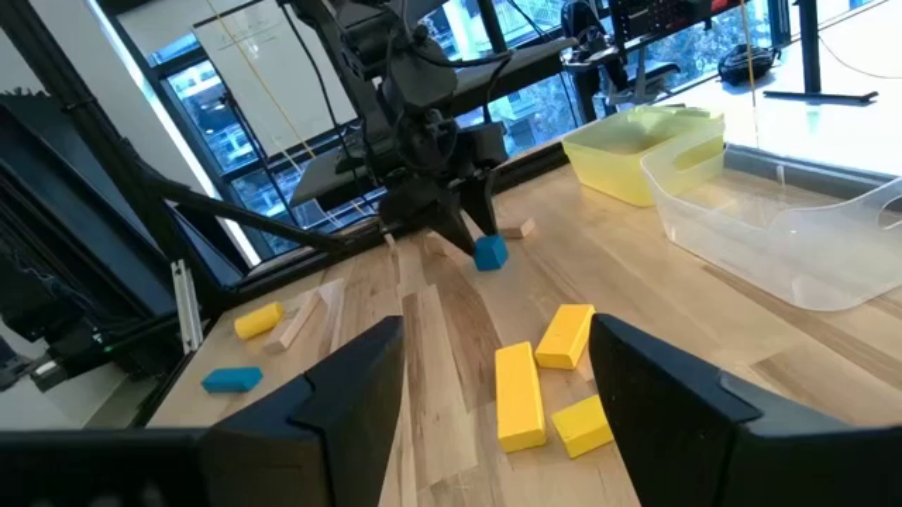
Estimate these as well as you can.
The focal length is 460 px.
Prompt: Give me the side offset to the yellow block at x=522, y=414, measured from the fingertips.
Response: Right: 3.0cm.

Prompt: Is the yellow bar at x=581, y=421 found on the right side of the jaws from the camera's view? Yes or no?
Response: Yes.

Prompt: How far away from the viewer does the yellow block at x=522, y=414 sit?
Response: 29.9cm.

Prompt: Going 28cm along the direction the fingers point: short of the yellow bar at x=581, y=421 still? Yes or no?
Response: No.

